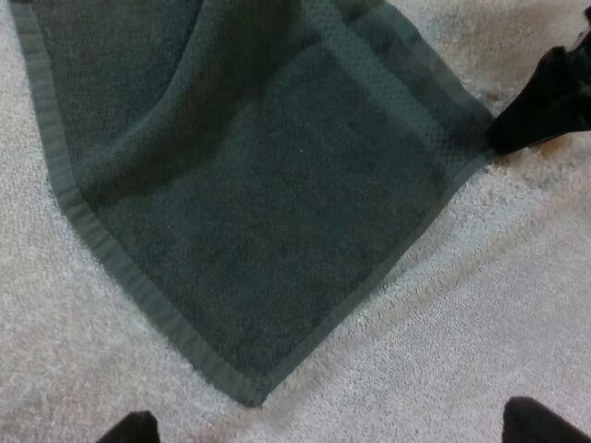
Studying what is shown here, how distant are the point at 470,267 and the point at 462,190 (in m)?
0.056

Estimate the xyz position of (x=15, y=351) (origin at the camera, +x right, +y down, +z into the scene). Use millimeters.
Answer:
(-147, 60, 285)

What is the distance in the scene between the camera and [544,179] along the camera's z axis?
41.0 cm

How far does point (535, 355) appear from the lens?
1.208 feet

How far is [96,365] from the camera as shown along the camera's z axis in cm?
29.5

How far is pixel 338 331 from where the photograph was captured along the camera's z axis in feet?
1.103

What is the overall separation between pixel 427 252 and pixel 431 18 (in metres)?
0.176

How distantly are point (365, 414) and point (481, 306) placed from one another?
0.108 metres

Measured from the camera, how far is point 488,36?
0.429 meters

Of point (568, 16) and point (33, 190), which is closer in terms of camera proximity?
point (33, 190)

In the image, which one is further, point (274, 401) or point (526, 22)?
point (526, 22)

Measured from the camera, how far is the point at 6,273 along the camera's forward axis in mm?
295

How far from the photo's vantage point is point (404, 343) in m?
0.343

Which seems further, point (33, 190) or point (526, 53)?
point (526, 53)

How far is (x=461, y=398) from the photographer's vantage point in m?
0.342

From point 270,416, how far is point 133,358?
8.1 cm

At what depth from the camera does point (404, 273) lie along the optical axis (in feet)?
1.173

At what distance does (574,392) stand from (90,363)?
297mm

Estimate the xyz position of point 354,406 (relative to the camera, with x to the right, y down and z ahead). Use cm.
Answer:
(2.7, 10.0, 32.1)

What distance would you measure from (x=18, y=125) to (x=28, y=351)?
12.5 cm

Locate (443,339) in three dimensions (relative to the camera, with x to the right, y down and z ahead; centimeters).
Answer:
(8.5, 6.7, 35.2)
